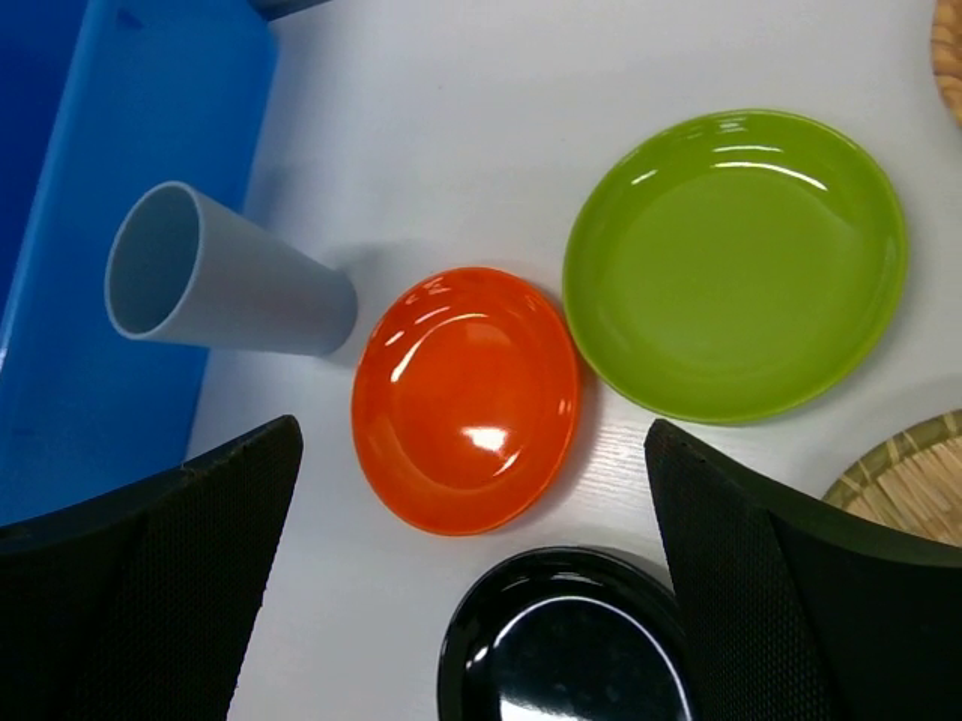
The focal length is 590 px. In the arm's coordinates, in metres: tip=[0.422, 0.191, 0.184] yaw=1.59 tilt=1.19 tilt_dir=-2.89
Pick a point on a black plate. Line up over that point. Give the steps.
Black plate: at (565, 634)
Spot straight below the gripper: (655, 469)
Error right in the image ≈ -0.046 m
Error up in the image ≈ -0.077 m
Image right, in the arm's axes = (cos(yaw), sin(yaw)) = (cos(1.59), sin(1.59)) = (-0.019, 1.000)
Image up, in the arm's axes = (-sin(yaw), cos(yaw)) = (-1.000, -0.019)
Move = error right · image right + error up · image up = -0.046 · (-0.019, 1.000) + (-0.077) · (-1.000, -0.019) = (0.078, -0.045) m
Goal = tip + move = (0.422, 0.191) + (0.078, -0.045) = (0.500, 0.146) m
Length of the move = √(0.078² + (-0.045)²) = 0.090 m
Lined up to begin with (within 0.02 m)? 0.090 ≥ 0.02, so no
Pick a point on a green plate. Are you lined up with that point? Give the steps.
Green plate: at (737, 259)
Spot straight below the gripper: (655, 469)
Error right in the image ≈ 0.048 m
Error up in the image ≈ 0.097 m
Image right, in the arm's axes = (cos(yaw), sin(yaw)) = (cos(1.59), sin(1.59)) = (-0.019, 1.000)
Image up, in the arm's axes = (-sin(yaw), cos(yaw)) = (-1.000, -0.019)
Move = error right · image right + error up · image up = 0.048 · (-0.019, 1.000) + 0.097 · (-1.000, -0.019) = (-0.098, 0.046) m
Goal = tip + move = (0.422, 0.191) + (-0.098, 0.046) = (0.324, 0.237) m
Length of the move = √((-0.098)² + 0.046²) = 0.108 m
Lined up (within 0.02 m)? 0.108 ≥ 0.02, so no
